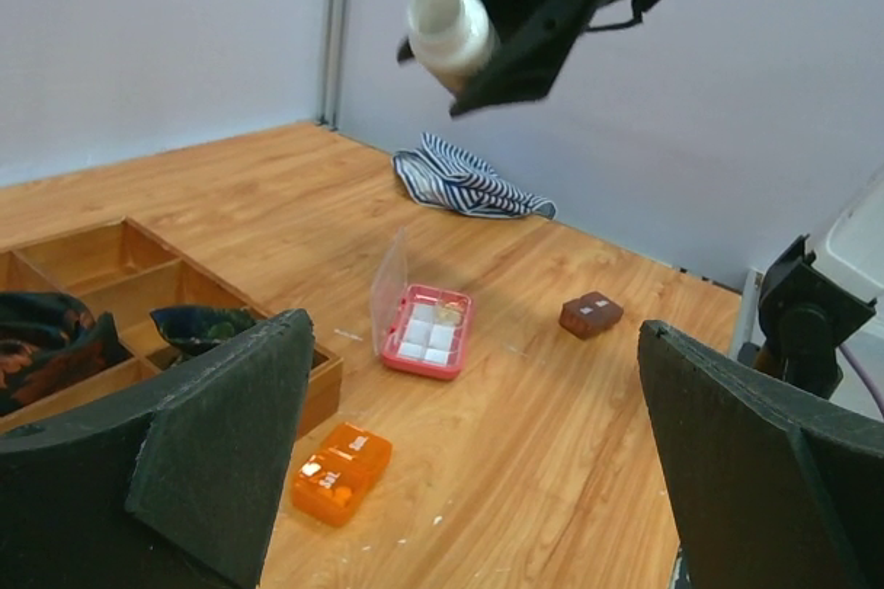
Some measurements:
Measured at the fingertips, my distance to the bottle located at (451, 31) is 0.227 meters.
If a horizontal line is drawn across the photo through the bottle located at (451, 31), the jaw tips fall below it.
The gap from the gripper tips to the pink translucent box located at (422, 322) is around 0.367 meters.
